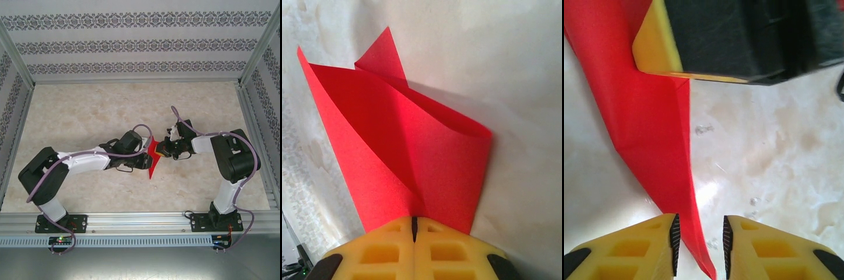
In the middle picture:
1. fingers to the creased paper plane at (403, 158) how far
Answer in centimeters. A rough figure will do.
It's 3 centimeters.
